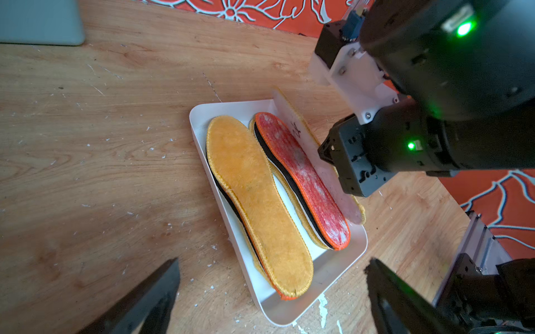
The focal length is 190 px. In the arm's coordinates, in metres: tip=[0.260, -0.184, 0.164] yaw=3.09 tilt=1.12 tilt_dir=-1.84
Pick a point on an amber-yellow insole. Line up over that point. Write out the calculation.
Amber-yellow insole: at (254, 196)
Going straight down, the gripper lands at: (214, 284)
Error right in the picture: about 0.028 m
Error up in the picture: about 0.087 m
Picture right, in the arm's axes = (cos(yaw), sin(yaw)) = (cos(3.09), sin(3.09)) = (-0.999, 0.052)
Picture up, in the arm's axes = (-sin(yaw), cos(yaw)) = (-0.052, -0.999)
Move = error right * picture right + error up * picture up = 0.028 * (-0.999, 0.052) + 0.087 * (-0.052, -0.999) = (-0.032, -0.085) m
Goal = tip + move = (0.260, -0.184) + (-0.032, -0.085) = (0.228, -0.269) m
Length of the move = sqrt((-0.032)^2 + (-0.085)^2) = 0.091 m
Already lined up (within 0.02 m)? 0.091 >= 0.02, so no
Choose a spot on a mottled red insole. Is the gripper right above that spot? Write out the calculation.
Mottled red insole: at (301, 176)
Going straight down, the gripper lands at: (214, 284)
Error right in the picture: about 0.105 m
Error up in the picture: about 0.136 m
Picture right, in the arm's axes = (cos(yaw), sin(yaw)) = (cos(3.09), sin(3.09)) = (-0.999, 0.052)
Picture up, in the arm's axes = (-sin(yaw), cos(yaw)) = (-0.052, -0.999)
Move = error right * picture right + error up * picture up = 0.105 * (-0.999, 0.052) + 0.136 * (-0.052, -0.999) = (-0.112, -0.130) m
Goal = tip + move = (0.260, -0.184) + (-0.112, -0.130) = (0.148, -0.314) m
Length of the move = sqrt((-0.112)^2 + (-0.130)^2) = 0.172 m
Lined up (within 0.02 m)? 0.172 >= 0.02, so no
